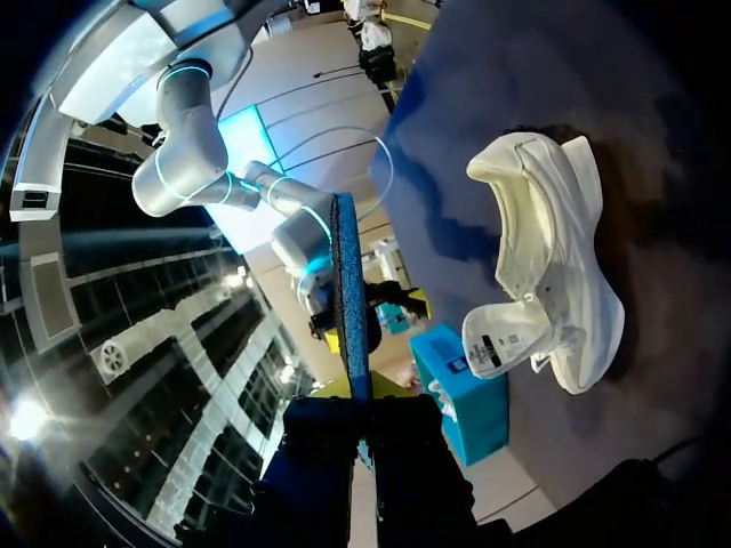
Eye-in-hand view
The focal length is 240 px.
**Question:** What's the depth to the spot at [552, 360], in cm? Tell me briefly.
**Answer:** The z-distance from the camera to the spot at [552, 360] is 20.7 centimetres.

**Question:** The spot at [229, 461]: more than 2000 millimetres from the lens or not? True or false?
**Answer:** true

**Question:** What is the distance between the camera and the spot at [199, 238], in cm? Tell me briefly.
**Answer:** The spot at [199, 238] sits 464.1 centimetres from the camera.

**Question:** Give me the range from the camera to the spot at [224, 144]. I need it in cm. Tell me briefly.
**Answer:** The camera is separated from the spot at [224, 144] by 32.0 centimetres.

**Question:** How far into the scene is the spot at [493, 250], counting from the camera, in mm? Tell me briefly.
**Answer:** The depth of the spot at [493, 250] is 367 millimetres.

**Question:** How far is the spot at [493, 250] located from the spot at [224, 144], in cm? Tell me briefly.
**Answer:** Straight-line distance, the spot at [493, 250] to the spot at [224, 144]: 50.1 centimetres.

